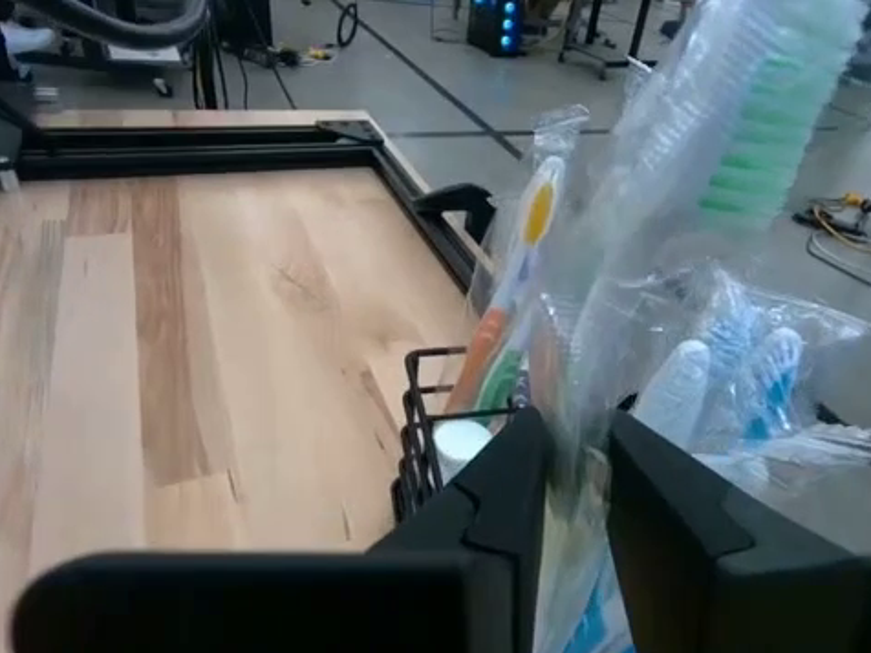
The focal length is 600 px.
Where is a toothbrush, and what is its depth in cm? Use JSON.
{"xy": [538, 202], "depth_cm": 20.0}
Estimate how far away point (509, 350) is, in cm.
22.9
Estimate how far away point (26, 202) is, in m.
0.483
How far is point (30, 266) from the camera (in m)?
0.417
